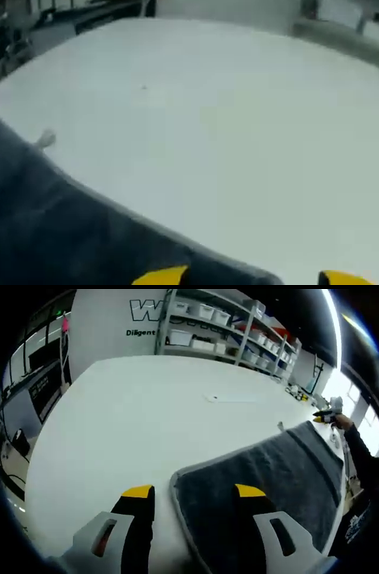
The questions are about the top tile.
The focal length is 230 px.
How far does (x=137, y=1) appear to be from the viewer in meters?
2.326

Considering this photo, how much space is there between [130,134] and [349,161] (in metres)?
0.279

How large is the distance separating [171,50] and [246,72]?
20.9 cm

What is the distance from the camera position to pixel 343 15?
1.394 meters

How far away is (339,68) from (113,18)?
244.9cm

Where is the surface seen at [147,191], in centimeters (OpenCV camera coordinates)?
(-4.2, 4.6, 21.5)

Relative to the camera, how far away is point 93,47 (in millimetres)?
643

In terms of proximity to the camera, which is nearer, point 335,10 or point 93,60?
point 93,60

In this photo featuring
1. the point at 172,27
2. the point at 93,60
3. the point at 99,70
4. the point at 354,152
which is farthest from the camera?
the point at 172,27

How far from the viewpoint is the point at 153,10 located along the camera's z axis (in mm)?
2533

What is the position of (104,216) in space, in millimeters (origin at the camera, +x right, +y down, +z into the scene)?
(-81, 64, 192)

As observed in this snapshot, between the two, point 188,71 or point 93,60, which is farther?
point 93,60

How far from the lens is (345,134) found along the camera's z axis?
0.270m

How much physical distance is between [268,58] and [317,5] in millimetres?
1713

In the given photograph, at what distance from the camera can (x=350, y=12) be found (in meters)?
1.339

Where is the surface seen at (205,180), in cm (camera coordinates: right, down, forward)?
(1.6, 3.7, 22.2)

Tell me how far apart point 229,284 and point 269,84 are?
33.9 cm

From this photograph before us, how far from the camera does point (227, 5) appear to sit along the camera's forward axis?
222.8cm

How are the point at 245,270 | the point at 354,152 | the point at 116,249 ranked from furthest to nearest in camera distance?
the point at 354,152 → the point at 116,249 → the point at 245,270

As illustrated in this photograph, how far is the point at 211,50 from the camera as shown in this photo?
51.7 cm

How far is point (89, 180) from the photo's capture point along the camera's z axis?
232mm

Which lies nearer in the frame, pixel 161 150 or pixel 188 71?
pixel 161 150
